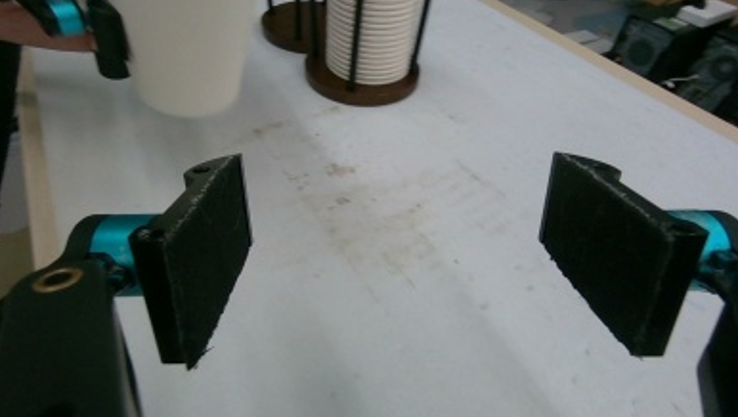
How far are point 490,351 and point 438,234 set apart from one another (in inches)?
3.06

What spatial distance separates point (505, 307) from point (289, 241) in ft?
0.43

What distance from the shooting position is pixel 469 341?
0.716ft

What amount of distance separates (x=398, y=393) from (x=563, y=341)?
0.309 ft

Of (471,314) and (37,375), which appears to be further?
(471,314)

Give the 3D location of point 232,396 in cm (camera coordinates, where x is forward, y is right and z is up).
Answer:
(18.9, -6.2, -8.6)

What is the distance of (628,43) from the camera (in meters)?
1.42

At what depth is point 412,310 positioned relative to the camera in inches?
8.94

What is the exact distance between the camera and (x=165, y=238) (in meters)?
0.07

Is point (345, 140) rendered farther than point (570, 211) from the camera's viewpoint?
Yes

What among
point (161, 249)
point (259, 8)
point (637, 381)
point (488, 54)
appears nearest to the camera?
point (161, 249)

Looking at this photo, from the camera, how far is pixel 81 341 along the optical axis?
54mm

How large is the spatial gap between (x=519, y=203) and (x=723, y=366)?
0.752 feet

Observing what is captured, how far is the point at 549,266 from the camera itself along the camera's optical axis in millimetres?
256

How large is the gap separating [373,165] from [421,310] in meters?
0.12

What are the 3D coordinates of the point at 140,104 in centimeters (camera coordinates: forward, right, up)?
(33.3, -18.6, 8.5)

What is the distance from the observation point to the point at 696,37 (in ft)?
4.46

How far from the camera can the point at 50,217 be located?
0.25 metres

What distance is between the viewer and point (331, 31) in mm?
346

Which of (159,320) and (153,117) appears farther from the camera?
(153,117)

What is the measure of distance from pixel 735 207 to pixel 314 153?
312 millimetres

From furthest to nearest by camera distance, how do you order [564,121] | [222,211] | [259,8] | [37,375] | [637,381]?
[259,8] > [564,121] > [637,381] > [222,211] > [37,375]

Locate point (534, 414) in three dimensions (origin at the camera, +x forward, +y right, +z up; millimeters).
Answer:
(196, 77, -96)
